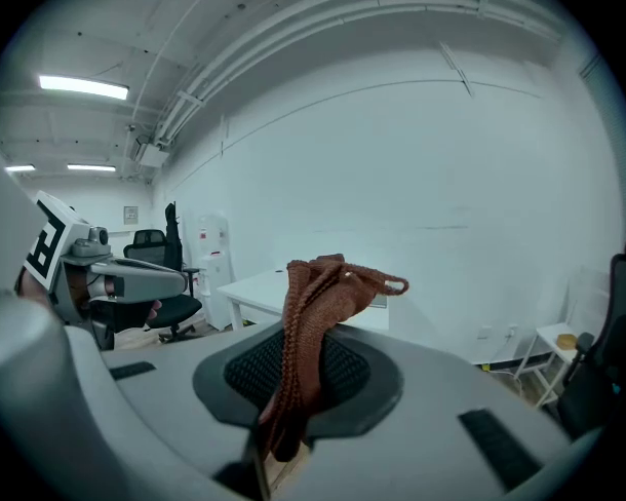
Looking through the camera, point (297, 144) is about 1.2 metres away.
Looking at point (209, 302) and the rust-brown knitted cloth at (312, 328), the camera sits closer to the rust-brown knitted cloth at (312, 328).
The extra depth of point (191, 166) over point (295, 233) is 0.8 metres.
Of the two, point (285, 190) and point (207, 247), the farther is point (207, 247).
